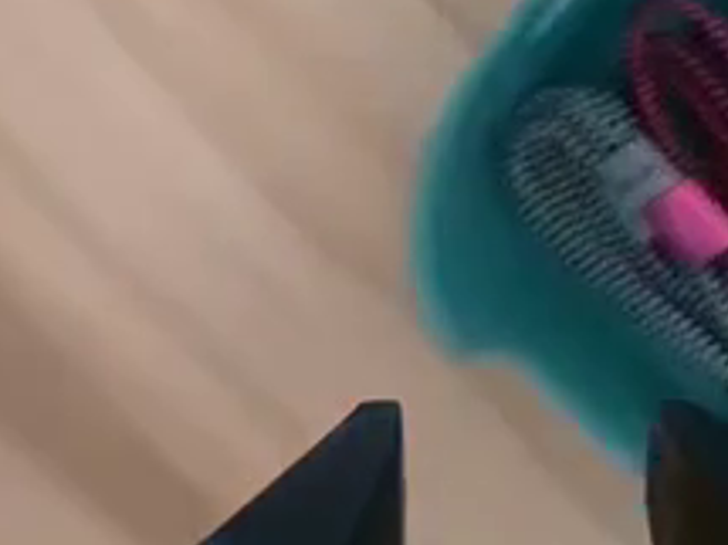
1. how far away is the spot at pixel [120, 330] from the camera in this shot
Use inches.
Roughly 10.4 in
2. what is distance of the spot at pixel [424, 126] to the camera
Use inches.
Roughly 10.0 in
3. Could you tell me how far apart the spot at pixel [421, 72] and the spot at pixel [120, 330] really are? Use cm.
Roughly 9.2 cm
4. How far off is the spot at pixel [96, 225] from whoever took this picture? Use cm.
Roughly 26.2 cm
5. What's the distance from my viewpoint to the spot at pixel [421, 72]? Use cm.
Roughly 25.4 cm
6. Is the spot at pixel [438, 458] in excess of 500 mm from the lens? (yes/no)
No
